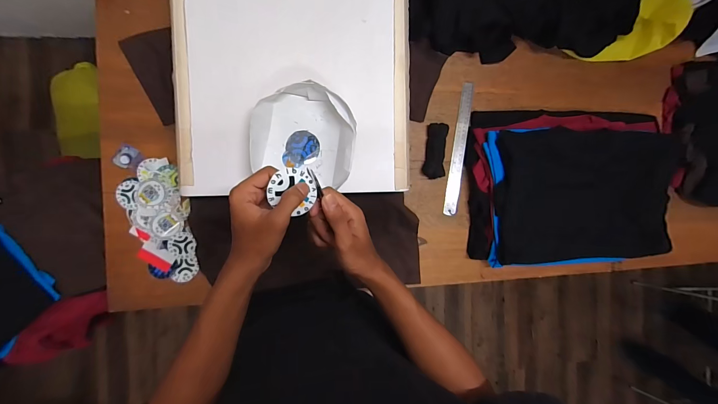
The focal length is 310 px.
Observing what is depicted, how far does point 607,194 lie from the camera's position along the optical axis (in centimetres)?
81.1

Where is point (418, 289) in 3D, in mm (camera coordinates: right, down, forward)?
(296, 438, 1549)

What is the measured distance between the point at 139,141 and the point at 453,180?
2.317ft

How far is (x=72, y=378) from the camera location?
1347mm

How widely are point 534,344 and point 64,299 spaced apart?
1994 mm

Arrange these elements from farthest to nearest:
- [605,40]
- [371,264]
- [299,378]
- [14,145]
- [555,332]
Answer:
[555,332] → [14,145] → [605,40] → [299,378] → [371,264]

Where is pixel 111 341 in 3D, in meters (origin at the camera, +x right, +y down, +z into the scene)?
(-1.067, 0.603, 1.340)

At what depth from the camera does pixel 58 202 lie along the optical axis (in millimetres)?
800

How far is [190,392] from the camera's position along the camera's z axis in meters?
0.335

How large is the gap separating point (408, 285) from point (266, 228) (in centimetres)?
49.7

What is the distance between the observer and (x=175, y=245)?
0.654 meters

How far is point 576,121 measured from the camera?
77.1 centimetres

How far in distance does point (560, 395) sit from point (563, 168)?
1590mm

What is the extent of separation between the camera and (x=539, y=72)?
2.607ft

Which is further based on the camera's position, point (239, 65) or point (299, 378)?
point (299, 378)

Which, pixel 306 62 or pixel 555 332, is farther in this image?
pixel 555 332

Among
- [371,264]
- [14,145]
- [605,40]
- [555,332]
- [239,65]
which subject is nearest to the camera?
[371,264]

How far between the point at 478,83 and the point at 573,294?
1.509 metres

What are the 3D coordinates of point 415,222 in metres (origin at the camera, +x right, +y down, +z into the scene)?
(0.133, 0.047, 0.727)

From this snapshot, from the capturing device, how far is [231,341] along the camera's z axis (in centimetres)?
37.0

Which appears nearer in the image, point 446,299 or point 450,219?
point 450,219

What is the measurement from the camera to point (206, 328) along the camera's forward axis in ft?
1.129

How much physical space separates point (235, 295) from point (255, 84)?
35.1 cm
